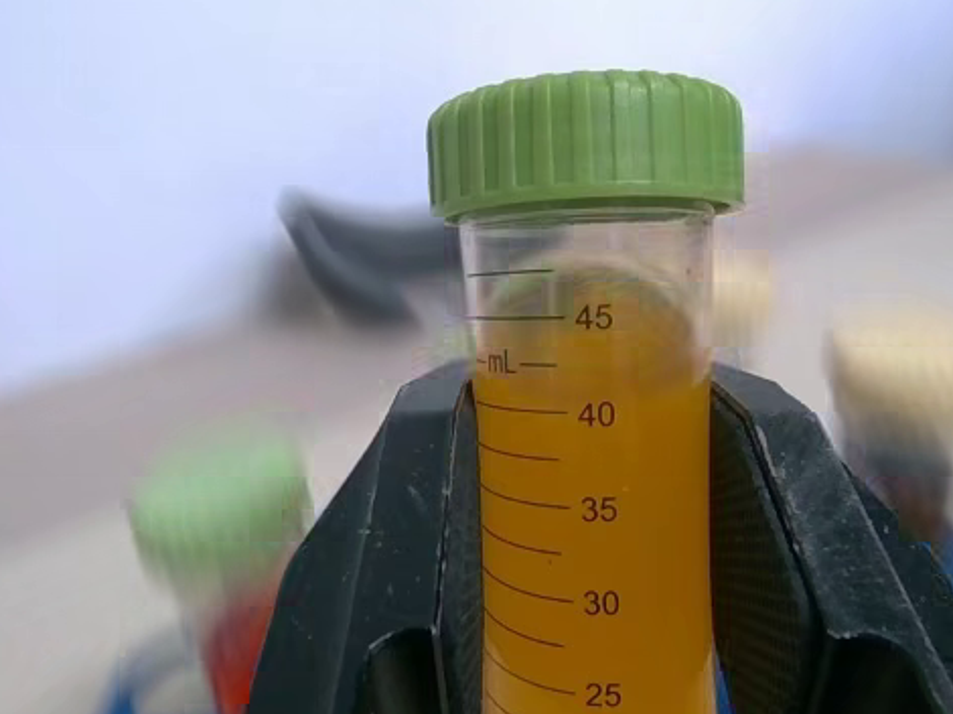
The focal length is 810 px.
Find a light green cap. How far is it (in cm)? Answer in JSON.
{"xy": [552, 140], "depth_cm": 7.1}
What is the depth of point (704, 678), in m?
0.09
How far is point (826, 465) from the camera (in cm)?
7.1
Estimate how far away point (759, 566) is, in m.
0.07
